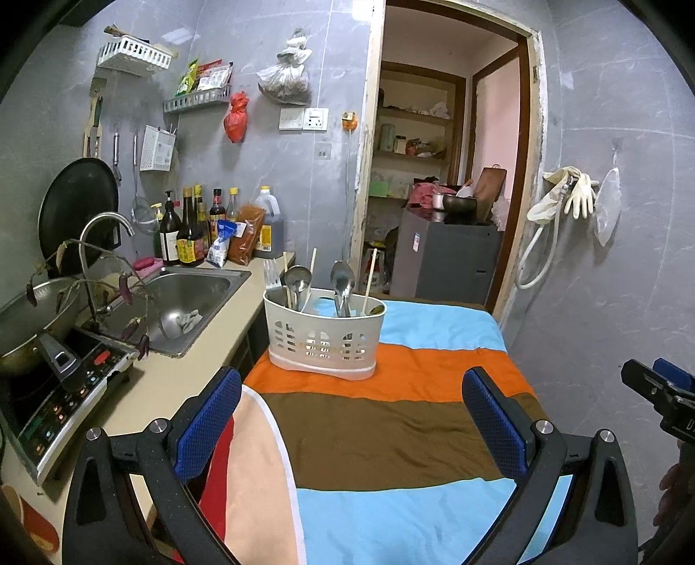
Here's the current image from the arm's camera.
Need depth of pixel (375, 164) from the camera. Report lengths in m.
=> 2.063
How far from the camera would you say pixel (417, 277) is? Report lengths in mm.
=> 1440
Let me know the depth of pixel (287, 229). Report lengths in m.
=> 0.964
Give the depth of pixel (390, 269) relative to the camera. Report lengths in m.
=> 2.014
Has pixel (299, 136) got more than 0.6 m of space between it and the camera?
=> Yep.
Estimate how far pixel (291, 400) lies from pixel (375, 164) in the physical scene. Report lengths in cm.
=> 213.0
